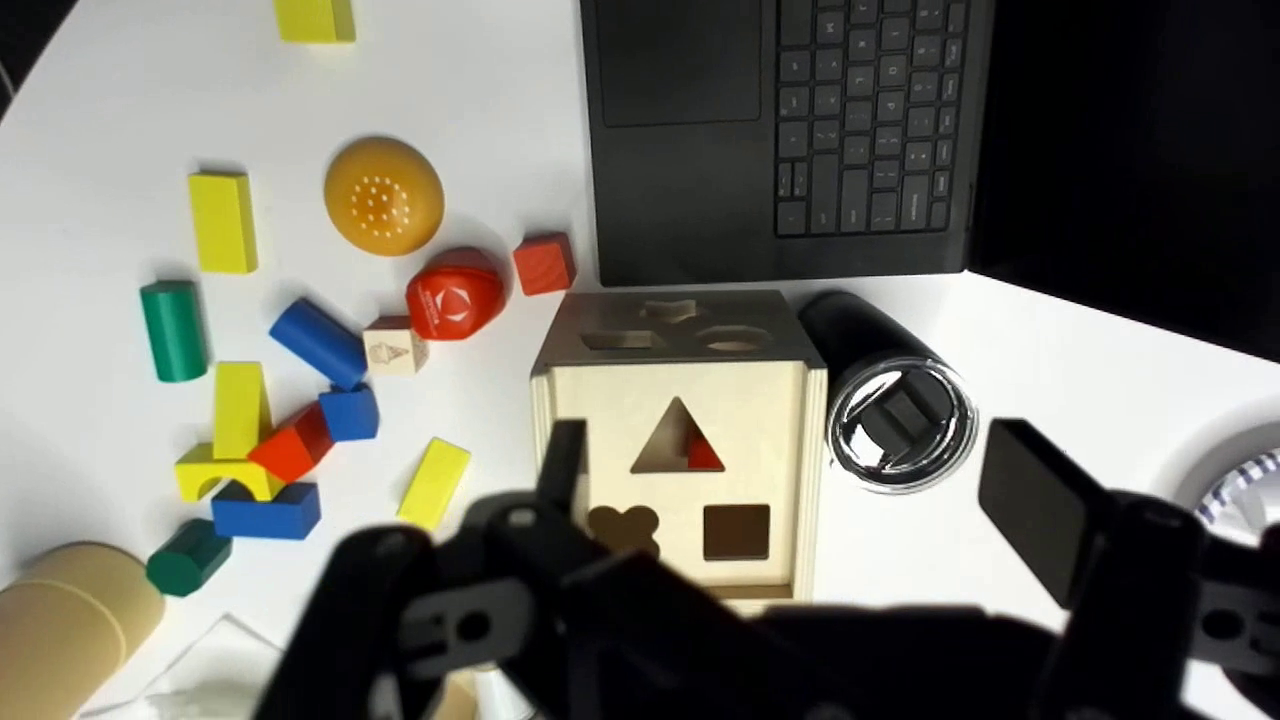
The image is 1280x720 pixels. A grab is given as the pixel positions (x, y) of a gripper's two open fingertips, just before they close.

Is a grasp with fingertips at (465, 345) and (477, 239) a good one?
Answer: Yes

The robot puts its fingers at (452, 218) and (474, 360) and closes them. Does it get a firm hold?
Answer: Yes

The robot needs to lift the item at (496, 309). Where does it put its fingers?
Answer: [[444, 218], [476, 360]]

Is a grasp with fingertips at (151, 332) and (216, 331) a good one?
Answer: Yes

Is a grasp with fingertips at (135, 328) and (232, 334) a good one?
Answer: Yes

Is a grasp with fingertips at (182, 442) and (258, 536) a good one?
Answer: Yes

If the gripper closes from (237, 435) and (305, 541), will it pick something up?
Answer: Yes

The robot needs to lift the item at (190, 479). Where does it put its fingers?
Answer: [[236, 435], [311, 540]]

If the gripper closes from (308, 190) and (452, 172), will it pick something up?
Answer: Yes

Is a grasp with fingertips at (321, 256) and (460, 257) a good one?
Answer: No

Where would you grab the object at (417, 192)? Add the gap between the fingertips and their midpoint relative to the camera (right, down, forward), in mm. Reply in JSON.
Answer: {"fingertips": [[314, 210], [455, 186]], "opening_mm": 88, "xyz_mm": [-157, -99, 439]}

